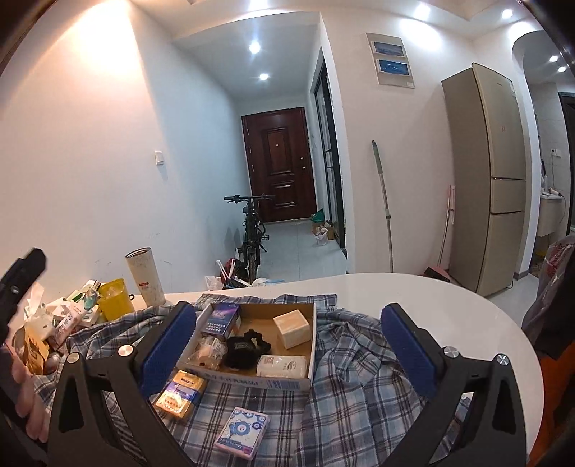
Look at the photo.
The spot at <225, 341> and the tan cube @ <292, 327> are 13 centimeters apart.
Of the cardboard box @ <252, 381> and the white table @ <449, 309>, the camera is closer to the cardboard box.
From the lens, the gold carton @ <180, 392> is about 25 centimeters away.
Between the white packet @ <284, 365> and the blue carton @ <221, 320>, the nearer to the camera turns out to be the white packet.
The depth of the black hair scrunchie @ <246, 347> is 34 centimeters.
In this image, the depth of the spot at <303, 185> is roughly 413 centimeters.
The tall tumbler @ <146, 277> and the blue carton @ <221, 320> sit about 29 centimeters from each other.
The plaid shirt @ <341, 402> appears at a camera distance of 24 centimeters.
